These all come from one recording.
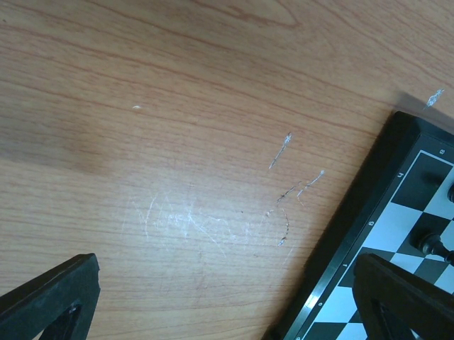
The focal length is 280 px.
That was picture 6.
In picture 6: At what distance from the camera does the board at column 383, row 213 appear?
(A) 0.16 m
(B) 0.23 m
(A) 0.16 m
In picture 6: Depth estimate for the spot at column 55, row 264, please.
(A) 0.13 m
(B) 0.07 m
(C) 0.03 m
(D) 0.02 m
(A) 0.13 m
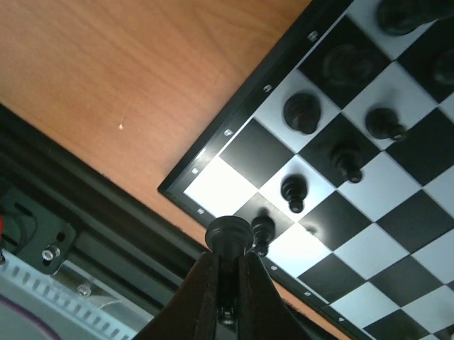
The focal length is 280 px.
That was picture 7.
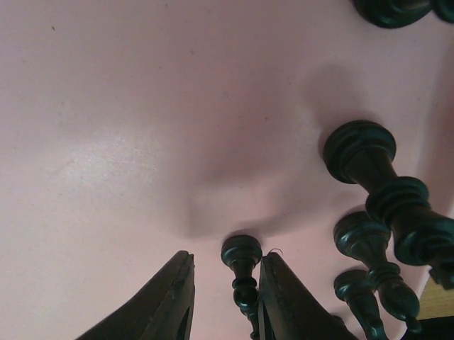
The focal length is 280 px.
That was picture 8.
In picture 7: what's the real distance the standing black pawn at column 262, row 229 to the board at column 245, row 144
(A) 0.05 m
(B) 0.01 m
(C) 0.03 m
(A) 0.05 m
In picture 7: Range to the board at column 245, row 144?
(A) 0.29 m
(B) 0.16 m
(B) 0.16 m
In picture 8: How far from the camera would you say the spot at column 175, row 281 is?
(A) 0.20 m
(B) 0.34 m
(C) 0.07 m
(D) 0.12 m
(C) 0.07 m
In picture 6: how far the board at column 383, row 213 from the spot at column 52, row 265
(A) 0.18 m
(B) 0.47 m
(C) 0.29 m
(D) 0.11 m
(A) 0.18 m
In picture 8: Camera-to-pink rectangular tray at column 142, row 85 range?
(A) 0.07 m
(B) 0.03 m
(A) 0.07 m
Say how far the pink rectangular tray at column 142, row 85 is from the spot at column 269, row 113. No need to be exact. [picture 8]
0.03 m
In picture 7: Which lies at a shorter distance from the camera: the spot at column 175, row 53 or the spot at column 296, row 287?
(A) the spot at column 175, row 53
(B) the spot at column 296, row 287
(A) the spot at column 175, row 53
